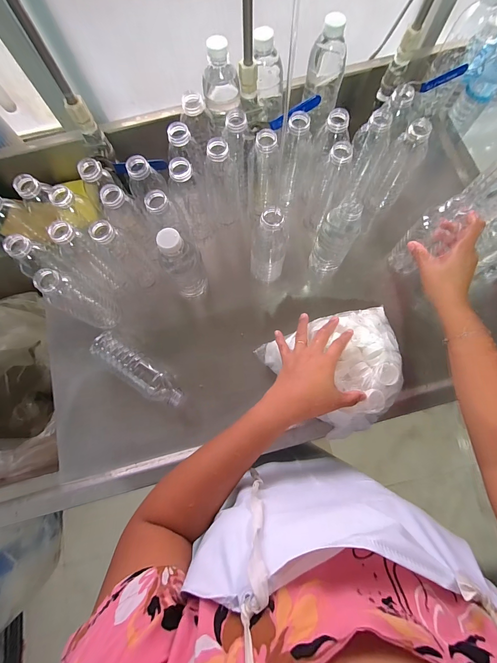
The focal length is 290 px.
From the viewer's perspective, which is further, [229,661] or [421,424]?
[421,424]

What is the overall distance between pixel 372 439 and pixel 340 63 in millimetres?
1306

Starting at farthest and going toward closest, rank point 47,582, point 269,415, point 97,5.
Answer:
1. point 47,582
2. point 97,5
3. point 269,415

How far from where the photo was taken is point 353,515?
0.256 m

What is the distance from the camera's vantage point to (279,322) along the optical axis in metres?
0.542

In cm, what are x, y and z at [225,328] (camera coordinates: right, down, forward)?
(-4.2, -0.5, 54.1)

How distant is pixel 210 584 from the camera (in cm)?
22.1

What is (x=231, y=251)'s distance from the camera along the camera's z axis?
2.261 ft

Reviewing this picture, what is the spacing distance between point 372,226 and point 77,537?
168.3 cm

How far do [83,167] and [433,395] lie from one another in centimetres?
69.3

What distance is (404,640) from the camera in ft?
0.543

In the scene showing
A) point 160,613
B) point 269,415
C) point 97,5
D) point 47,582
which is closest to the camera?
point 160,613

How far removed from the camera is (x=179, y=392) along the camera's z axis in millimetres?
489

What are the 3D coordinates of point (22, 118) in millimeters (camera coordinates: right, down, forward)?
(-444, -419, 572)

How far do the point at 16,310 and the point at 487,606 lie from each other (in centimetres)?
82.6

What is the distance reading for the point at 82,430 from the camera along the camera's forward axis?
1.687 feet

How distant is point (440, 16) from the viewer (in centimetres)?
51.5

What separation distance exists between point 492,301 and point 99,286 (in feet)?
2.363

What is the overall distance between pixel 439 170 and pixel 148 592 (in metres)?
0.880

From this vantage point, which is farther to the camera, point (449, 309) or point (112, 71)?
point (112, 71)

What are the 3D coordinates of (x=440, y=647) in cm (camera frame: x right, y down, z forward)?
(10.8, 17.7, 16.3)

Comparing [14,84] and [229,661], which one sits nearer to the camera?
[229,661]

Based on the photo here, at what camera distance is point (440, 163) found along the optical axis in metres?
0.652
